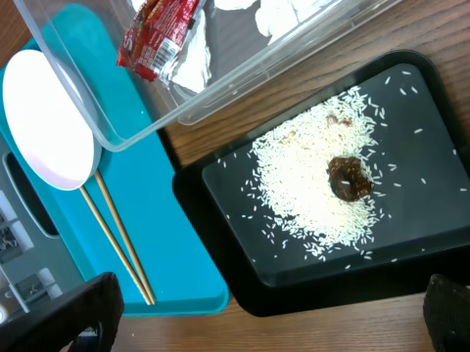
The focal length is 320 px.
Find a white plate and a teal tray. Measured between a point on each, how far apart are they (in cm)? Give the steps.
White plate: at (60, 147), depth ≈ 45.2 cm
Teal tray: at (190, 288), depth ≈ 45.0 cm
Difference in the image plane ≈ 27.6 cm
Depth difference = 45.2 - 45.0 = 0.2 cm
Total distance = sqrt(difference in the image plane^2 + depth difference^2) = sqrt(27.6^2 + 0.2^2) = 27.6 cm
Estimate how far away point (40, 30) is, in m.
0.256
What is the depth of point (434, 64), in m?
0.239
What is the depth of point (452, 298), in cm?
8.0
